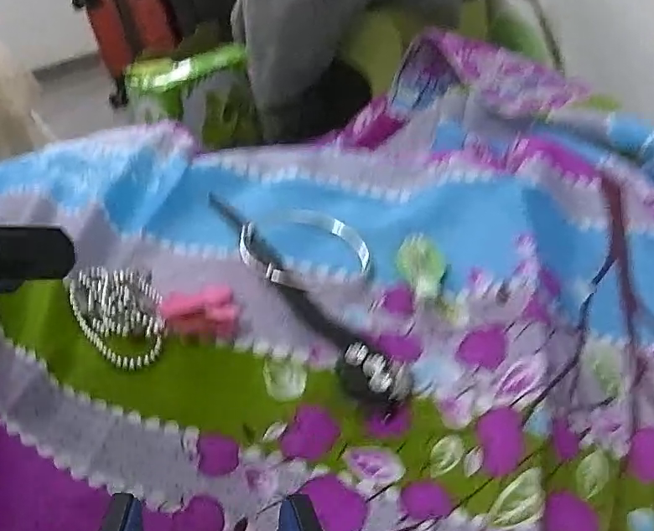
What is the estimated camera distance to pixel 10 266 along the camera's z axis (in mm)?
139

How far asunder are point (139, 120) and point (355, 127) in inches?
14.35

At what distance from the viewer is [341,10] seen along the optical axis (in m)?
0.521

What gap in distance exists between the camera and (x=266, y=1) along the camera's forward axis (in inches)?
23.50

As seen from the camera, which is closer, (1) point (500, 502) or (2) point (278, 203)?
(1) point (500, 502)

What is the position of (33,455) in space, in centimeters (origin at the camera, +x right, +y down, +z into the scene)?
(-11.6, 7.3, 17.0)

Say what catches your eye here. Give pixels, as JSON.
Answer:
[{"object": "chain", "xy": [116, 317]}, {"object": "bangle", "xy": [305, 245]}]

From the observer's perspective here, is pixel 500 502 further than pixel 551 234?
No

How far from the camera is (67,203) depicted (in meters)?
0.323

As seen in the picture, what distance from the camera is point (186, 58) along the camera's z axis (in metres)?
0.770

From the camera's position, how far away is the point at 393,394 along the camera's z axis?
0.190 metres

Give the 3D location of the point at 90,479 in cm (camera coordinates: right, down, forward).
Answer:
(-8.9, 8.0, 16.8)

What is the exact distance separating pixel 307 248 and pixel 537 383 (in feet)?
0.442

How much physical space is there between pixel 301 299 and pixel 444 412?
78 mm

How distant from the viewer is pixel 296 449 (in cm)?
18.2

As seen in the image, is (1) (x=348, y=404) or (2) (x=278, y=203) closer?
(1) (x=348, y=404)

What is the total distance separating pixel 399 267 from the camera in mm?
251

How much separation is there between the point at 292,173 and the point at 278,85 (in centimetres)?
35.8
